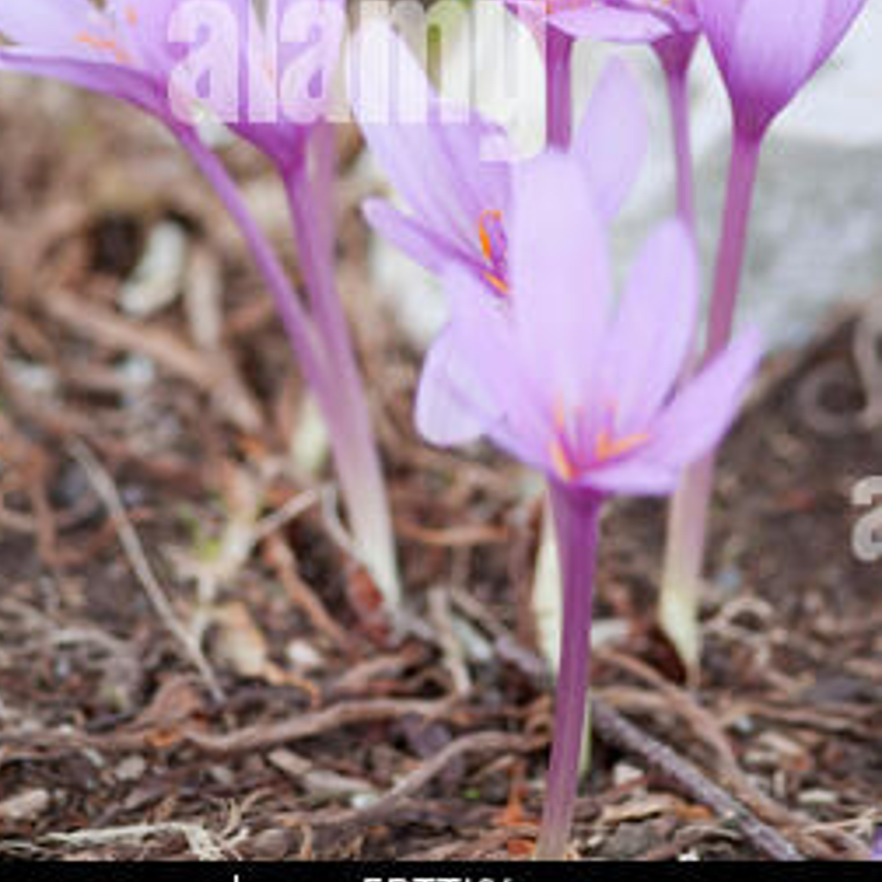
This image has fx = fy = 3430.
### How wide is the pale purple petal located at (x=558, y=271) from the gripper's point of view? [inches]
Approximately 0.5 in.

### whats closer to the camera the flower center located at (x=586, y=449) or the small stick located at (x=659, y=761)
The flower center.

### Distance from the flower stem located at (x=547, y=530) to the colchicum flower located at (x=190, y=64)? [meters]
Approximately 0.127 m.

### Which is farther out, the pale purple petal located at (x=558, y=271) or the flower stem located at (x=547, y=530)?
The flower stem.

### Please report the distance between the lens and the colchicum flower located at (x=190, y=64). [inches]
Approximately 21.3 in.

